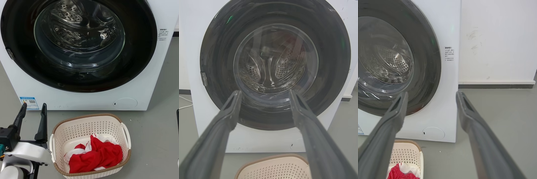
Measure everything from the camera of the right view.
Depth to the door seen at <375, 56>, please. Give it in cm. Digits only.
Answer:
47.3
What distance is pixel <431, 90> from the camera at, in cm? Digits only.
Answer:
43.7
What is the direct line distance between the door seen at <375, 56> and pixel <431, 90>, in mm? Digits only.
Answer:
280
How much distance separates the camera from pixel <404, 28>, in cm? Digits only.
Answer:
34.6
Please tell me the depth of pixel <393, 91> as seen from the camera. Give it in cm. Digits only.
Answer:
51.3
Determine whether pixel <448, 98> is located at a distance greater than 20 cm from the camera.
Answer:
yes
